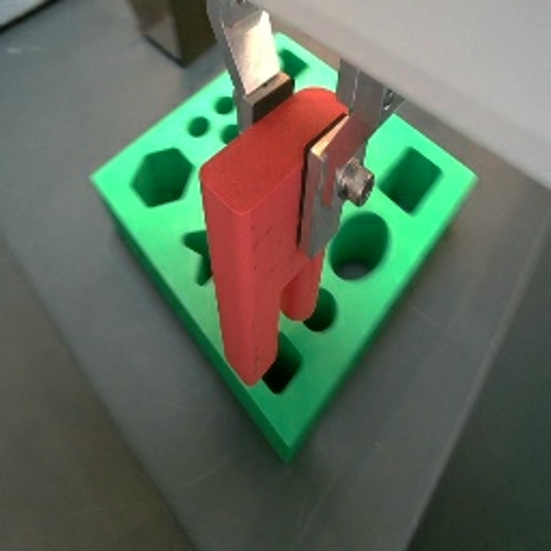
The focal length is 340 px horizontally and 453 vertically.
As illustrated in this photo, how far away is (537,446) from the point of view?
0.182 metres

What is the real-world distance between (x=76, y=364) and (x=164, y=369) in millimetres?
68

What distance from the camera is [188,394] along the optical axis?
258mm

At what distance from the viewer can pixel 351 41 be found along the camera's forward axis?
73mm

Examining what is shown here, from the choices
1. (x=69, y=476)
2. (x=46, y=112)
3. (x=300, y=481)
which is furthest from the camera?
(x=46, y=112)

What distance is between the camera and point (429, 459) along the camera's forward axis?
23.9 cm

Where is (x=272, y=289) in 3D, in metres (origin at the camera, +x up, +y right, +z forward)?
(-0.004, 0.001, 0.144)

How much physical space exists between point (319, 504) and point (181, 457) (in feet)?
0.326

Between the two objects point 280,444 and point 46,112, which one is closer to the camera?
point 280,444

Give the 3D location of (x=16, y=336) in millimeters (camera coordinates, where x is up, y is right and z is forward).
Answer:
(-32, -184, 243)

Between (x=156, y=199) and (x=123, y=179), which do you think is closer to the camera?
(x=123, y=179)

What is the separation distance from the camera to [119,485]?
21.2cm

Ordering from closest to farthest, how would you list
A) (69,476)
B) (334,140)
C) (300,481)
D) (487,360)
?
1. (334,140)
2. (69,476)
3. (300,481)
4. (487,360)

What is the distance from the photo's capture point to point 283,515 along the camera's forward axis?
22.5 cm

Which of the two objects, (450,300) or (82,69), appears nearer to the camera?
(450,300)

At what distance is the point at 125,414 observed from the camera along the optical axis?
0.253 metres

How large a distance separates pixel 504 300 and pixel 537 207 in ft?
0.324

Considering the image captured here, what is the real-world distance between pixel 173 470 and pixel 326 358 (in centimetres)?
12.4

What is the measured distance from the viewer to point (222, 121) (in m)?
0.309

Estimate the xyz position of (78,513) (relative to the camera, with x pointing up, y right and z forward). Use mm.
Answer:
(-99, -107, 187)

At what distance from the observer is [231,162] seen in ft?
0.390

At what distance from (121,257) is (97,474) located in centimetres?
14.9

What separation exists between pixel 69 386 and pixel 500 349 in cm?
33.0
